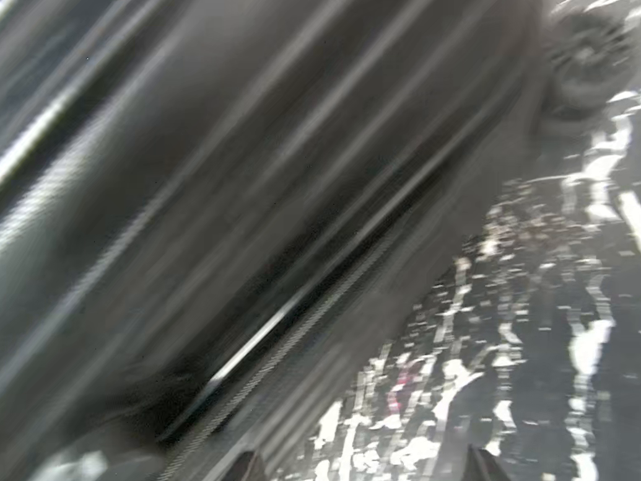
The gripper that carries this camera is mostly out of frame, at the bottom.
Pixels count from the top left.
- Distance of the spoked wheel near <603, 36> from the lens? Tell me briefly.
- Around 27.1 centimetres.
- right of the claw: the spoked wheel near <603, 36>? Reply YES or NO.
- YES
